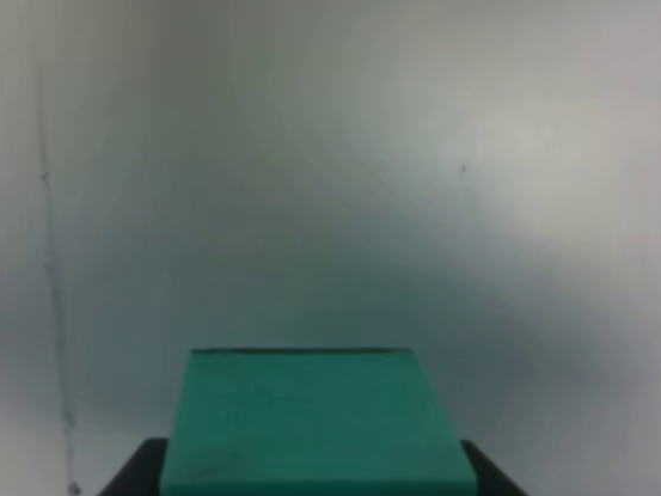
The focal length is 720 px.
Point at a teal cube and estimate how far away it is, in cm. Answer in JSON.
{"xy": [320, 463], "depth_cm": 10.0}
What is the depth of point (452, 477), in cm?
9.8
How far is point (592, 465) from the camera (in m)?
0.136
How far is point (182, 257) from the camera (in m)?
0.128
